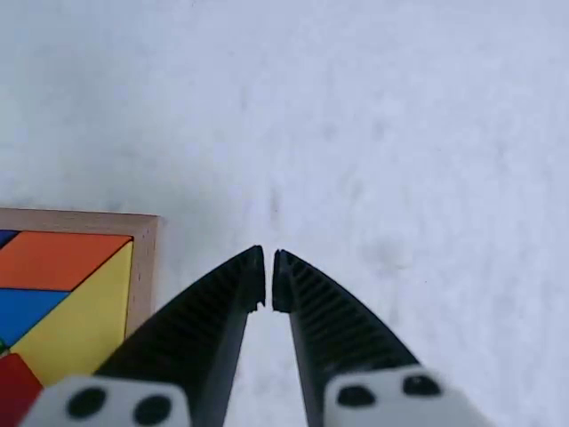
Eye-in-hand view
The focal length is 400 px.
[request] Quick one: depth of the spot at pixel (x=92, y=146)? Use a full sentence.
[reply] The depth of the spot at pixel (x=92, y=146) is 21.1cm.
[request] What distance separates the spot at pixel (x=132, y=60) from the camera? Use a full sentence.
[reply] The picture puts the spot at pixel (x=132, y=60) at a depth of 21.9cm.
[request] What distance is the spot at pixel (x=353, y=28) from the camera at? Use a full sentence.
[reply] Seen from the camera, the spot at pixel (x=353, y=28) lies at a depth of 21.6cm.
